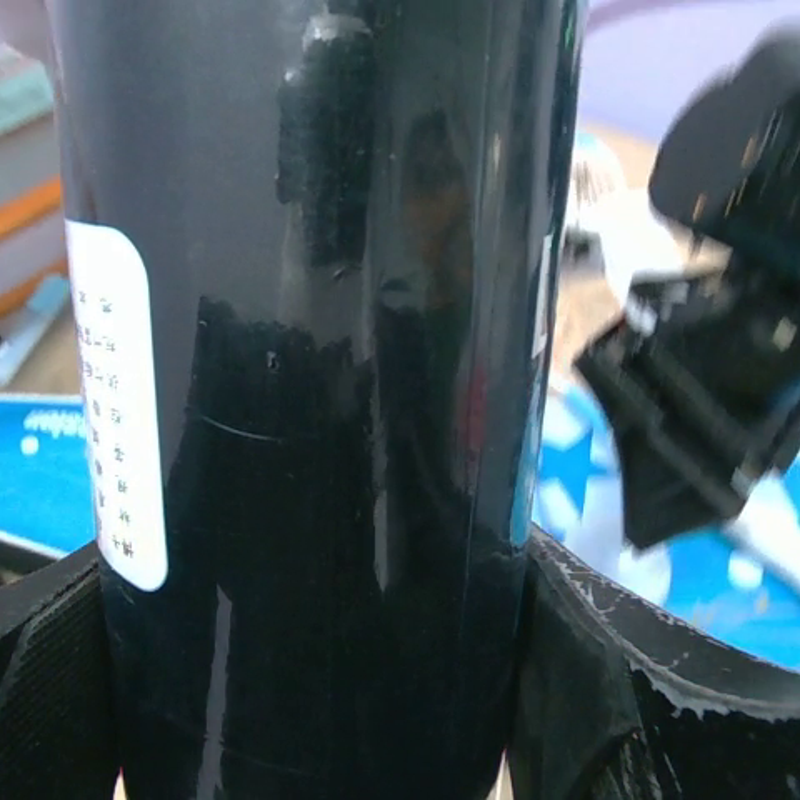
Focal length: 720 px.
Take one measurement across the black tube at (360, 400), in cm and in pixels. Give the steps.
Actual size ≈ 5.3 cm
Edge pixels: (89, 400), (540, 400)
Apparent size = 540 − 89 = 451 px
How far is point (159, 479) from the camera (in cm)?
8.0
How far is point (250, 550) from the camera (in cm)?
7.9
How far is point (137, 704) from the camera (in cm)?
9.5
